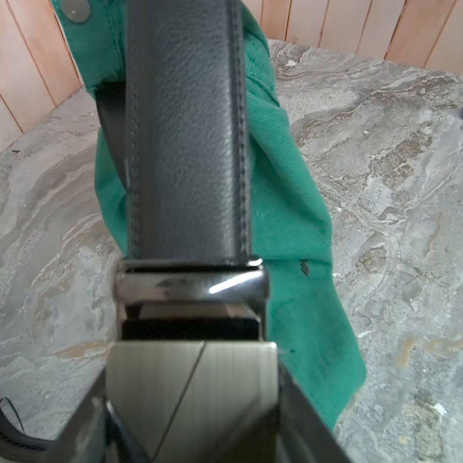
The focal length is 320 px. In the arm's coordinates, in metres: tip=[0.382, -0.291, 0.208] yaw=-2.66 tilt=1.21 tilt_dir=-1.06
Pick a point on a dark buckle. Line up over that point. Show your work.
Dark buckle: pixel (191, 371)
Going straight down, the gripper lands at: (215, 447)
Error right in the picture ≈ 0.003 m
Error up in the picture ≈ -0.009 m (measured parallel to the ground, though from here the point appears above the landing spot)
Picture right, in the arm's axes = (cos(yaw), sin(yaw)) = (cos(-2.66), sin(-2.66)) = (-0.886, -0.463)
Picture up, in the arm's axes = (-sin(yaw), cos(yaw)) = (0.463, -0.886)
Move = error right · picture right + error up · picture up = 0.003 · (-0.886, -0.463) + (-0.009) · (0.463, -0.886) = (-0.007, 0.007) m
Target = tip + move = (0.382, -0.291) + (-0.007, 0.007) = (0.375, -0.284) m
Distance to move = √((-0.007)² + 0.007²) = 0.010 m
Lined up before the move (within 0.02 m)? 0.010 < 0.02, so yes
